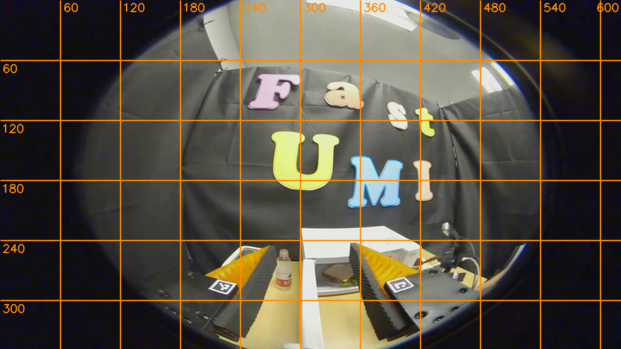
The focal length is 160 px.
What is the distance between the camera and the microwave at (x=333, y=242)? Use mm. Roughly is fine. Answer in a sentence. The camera sees the microwave at (x=333, y=242) at a depth of 499 mm.
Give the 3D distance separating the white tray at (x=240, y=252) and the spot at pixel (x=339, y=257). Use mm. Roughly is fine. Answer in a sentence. The Euclidean distance from the white tray at (x=240, y=252) to the spot at pixel (x=339, y=257) measures 370 mm.
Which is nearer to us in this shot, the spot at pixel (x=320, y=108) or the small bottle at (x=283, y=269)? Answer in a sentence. Checking the spot at pixel (x=320, y=108) against the small bottle at (x=283, y=269), the one with less depth is the small bottle at (x=283, y=269).
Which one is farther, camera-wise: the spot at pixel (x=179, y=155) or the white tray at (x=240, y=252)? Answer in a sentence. Looking at the spot at pixel (x=179, y=155) and the white tray at (x=240, y=252), the one further back is the spot at pixel (x=179, y=155).
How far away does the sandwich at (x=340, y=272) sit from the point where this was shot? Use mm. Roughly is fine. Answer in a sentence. Relative to the camera, the sandwich at (x=340, y=272) sits at a depth of 520 mm.
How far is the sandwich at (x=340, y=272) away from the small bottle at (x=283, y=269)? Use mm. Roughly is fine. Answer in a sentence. The segment joining the sandwich at (x=340, y=272) and the small bottle at (x=283, y=269) has a length of 241 mm.
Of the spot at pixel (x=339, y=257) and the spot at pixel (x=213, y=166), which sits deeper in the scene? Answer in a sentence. Between the spot at pixel (x=339, y=257) and the spot at pixel (x=213, y=166), the more distant from the lens is the spot at pixel (x=213, y=166).
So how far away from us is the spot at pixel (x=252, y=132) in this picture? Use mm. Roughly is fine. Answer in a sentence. The estimated depth of the spot at pixel (x=252, y=132) from the camera is 743 mm.
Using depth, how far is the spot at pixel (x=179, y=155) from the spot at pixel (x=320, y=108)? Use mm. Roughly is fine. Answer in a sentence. From the spot at pixel (x=179, y=155) to the spot at pixel (x=320, y=108) it is 839 mm.
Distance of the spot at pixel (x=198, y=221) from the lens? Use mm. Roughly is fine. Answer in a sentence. In this image, the depth of the spot at pixel (x=198, y=221) is roughly 626 mm.
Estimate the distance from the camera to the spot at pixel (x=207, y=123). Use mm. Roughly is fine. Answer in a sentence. The spot at pixel (x=207, y=123) lies at roughly 683 mm from the camera.
